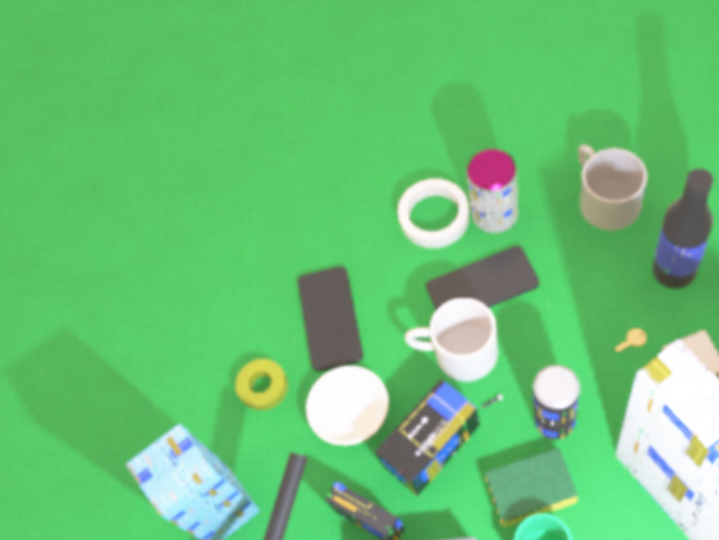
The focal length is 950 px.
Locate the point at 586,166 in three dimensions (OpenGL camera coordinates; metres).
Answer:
(0.310, 0.142, -1.277)

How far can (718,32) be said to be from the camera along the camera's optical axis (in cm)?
143.3

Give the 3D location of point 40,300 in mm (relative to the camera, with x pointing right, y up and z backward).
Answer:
(-459, -44, -1416)

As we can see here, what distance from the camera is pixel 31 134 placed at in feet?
5.122

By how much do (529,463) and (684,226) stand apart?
1.133 ft

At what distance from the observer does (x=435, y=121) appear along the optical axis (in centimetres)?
144.5

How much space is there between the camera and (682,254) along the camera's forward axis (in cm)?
116.7

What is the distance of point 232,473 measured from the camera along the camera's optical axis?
1237mm

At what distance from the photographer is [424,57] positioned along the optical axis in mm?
1504

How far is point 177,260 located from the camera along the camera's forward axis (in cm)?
140.7

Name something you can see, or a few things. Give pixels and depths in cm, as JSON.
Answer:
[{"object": "box", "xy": [714, 465], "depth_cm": 87.9}, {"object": "bottle", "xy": [684, 234], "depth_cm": 112.9}]

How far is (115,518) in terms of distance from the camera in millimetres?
1245
